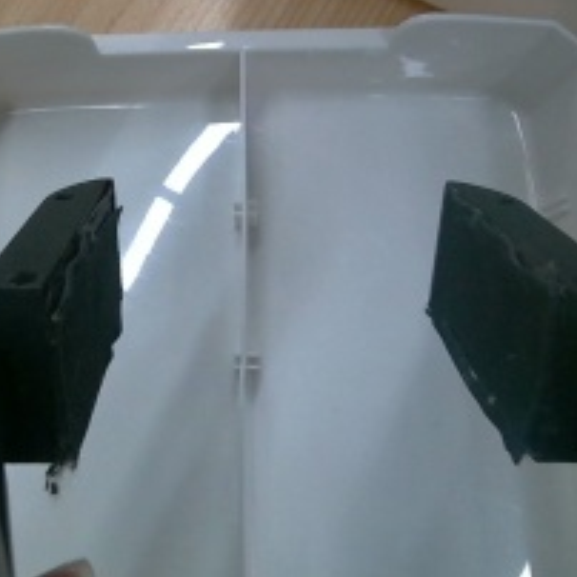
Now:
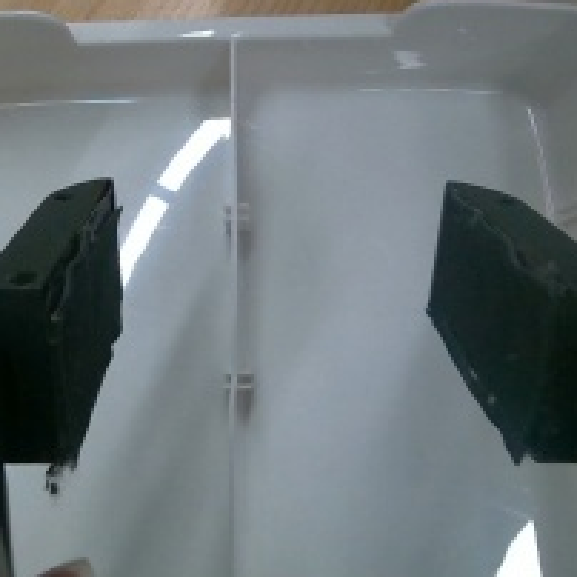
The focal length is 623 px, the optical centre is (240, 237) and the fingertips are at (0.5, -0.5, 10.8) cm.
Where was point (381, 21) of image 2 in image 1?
[378, 35]
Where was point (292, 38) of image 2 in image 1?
[297, 50]
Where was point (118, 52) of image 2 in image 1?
[137, 62]
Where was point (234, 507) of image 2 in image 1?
[243, 498]
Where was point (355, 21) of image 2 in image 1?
[354, 34]
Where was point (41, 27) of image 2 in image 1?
[68, 39]
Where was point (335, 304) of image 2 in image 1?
[336, 298]
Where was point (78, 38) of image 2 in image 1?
[101, 50]
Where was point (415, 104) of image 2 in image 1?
[411, 110]
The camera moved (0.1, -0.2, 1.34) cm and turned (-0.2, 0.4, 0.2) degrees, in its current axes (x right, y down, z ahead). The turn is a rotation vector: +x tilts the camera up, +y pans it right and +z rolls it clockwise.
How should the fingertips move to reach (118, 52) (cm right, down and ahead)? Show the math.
In image 1: (137, 62)
Lens distortion: small
Corrected for the turn = (137, 62) rotated by (0.2, -0.4, -0.2) degrees = (132, 60)
Disparity in x = 132 - 118 = 14 px
Pixels from centre = 132 - 240 = -108 px
Depth = (focal length * move right - pixels from centre * move ahead) / disparity = (623 * 0.1 - (-108) * 1.34) / 14 = (62.3 - (-144.72)) / 14 = 207.02 / 14 = 14.8 cm
Right of the camera = (x - centre x) * depth / focal length = (118 - 240) * 14.8 / 623 = -2.9 cm
Down from the camera = (y - centre y) * depth / focal length = (52 - 237) * 14.8 / 623 = -4.4 cm
From the fingertips = (right, down, depth) - fingertips = (-2.9, -4.4, 14.8) - (0.5, -0.5, 10.8) = (-3.4, -3.9, 4.0) cm
If I closed now, would that point be between the fingertips? no
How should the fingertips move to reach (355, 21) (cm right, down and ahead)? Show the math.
In image 1: (354, 34)
Lens distortion: small
Corrected for the turn = (354, 34) rotated by (0.2, -0.4, -0.2) degrees = (349, 31)
Disparity in y = 31 - 21 = 10 px
Pixels from centre = 31 - 237 = -206 px
Depth = (focal length * move down - pixels from centre * move ahead) / disparity = (623 * (-0.2) - (-206) * 1.34) / 10 = (-124.6 - (-276.04)) / 10 = 151.44 / 10 = 15.1 cm
Right of the camera = (x - centre x) * depth / focal length = (355 - 240) * 15.1 / 623 = 2.8 cm
Down from the camera = (y - centre y) * depth / focal length = (21 - 237) * 15.1 / 623 = -5.2 cm
From the fingertips = (right, down, depth) - fingertips = (2.8, -5.2, 15.1) - (0.5, -0.5, 10.8) = (2.3, -4.7, 4.3) cm
If I closed now, would that point be between the fingertips? no
